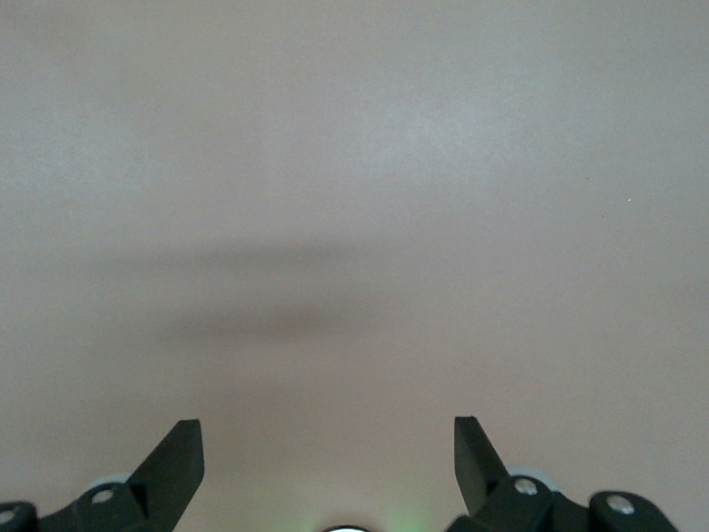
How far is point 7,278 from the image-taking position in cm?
62.7

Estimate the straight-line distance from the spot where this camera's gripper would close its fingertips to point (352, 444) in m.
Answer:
0.553

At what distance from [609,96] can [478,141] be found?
0.177 meters

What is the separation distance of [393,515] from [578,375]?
14.60 inches

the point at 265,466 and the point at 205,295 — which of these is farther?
the point at 265,466

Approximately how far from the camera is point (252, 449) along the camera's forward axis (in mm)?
678

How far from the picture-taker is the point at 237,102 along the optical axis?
56.8 centimetres

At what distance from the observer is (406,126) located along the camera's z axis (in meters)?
0.569

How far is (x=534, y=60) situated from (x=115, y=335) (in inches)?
27.73

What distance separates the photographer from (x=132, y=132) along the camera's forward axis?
1.903ft

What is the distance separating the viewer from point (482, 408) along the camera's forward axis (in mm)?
650

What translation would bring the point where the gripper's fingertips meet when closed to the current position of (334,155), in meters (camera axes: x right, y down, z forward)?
(-0.021, -0.211, 0.415)

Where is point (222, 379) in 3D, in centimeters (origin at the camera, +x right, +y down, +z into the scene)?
(-20.7, 17.1, 65.5)

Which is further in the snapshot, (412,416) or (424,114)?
(412,416)

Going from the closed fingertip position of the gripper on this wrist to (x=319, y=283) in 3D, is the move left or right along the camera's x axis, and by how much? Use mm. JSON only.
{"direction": "left", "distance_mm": 43}

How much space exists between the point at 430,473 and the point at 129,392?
491 mm

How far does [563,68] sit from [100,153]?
62.9 centimetres

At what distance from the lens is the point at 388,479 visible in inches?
26.86

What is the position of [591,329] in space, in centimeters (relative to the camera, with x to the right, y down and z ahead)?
(33.9, 9.0, 61.8)

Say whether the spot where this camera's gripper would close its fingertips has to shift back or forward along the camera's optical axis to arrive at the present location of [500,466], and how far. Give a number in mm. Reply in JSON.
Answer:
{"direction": "back", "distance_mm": 47}

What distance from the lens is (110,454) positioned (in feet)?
2.254

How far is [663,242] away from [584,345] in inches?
7.02

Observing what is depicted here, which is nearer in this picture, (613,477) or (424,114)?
(424,114)

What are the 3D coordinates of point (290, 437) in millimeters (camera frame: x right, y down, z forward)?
(-105, 266, 671)

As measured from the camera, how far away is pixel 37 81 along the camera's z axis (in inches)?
22.39
